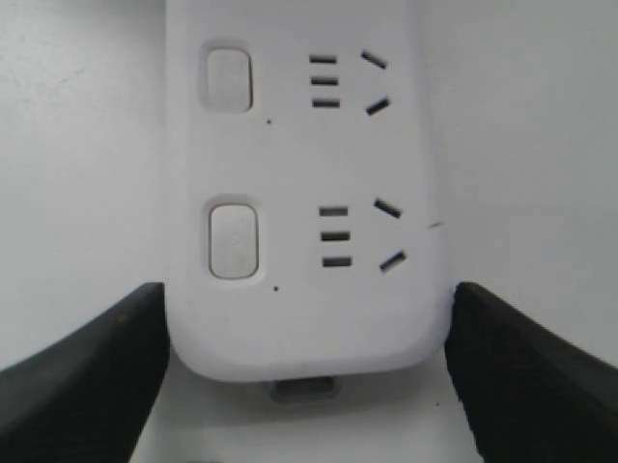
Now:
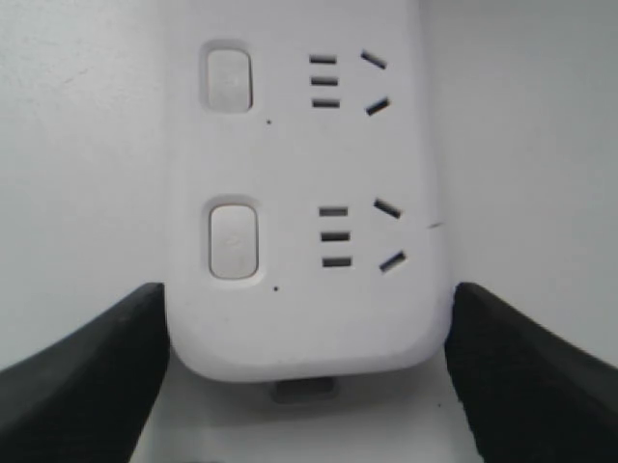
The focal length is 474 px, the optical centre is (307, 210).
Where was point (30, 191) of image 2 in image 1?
[27, 192]
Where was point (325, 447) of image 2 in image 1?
[325, 446]
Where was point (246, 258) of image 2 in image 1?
[246, 258]
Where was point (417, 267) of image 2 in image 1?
[417, 267]
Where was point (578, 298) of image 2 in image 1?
[576, 296]
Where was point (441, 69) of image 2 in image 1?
[439, 69]
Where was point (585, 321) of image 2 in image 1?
[583, 319]
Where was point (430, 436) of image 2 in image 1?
[429, 435]
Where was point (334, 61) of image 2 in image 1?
[334, 60]
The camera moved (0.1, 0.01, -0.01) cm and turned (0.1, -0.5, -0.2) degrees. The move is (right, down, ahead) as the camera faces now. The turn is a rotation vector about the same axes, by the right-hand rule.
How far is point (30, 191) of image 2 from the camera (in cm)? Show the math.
In image 1: (27, 192)
Lens distortion: small
Corrected for the turn = (27, 192) rotated by (-0.1, 0.5, 0.2) degrees = (33, 192)
Disparity in x = 33 - 30 = 3 px, too small to triangulate
Depth ≈ 13.8 cm
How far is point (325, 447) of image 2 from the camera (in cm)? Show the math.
In image 1: (325, 446)
Lens distortion: small
Corrected for the turn = (325, 446) rotated by (-0.1, 0.5, 0.2) degrees = (328, 447)
Disparity in x = 328 - 325 = 3 px, too small to triangulate
Depth ≈ 13.3 cm
